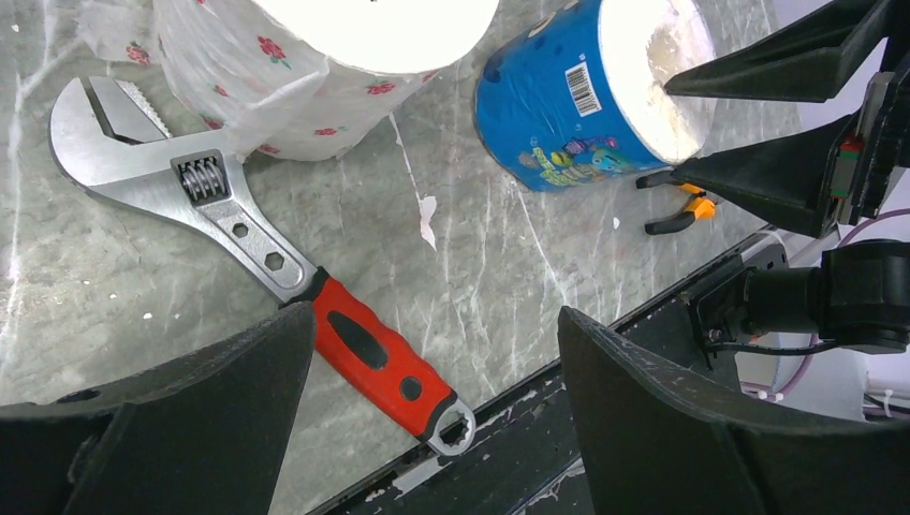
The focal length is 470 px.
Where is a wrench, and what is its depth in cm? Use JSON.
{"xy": [165, 176], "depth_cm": 19.6}
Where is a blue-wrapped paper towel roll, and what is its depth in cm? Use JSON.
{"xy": [583, 123], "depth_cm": 24.8}
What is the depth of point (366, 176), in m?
0.262
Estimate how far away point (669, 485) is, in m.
0.075
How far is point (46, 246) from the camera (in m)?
0.184
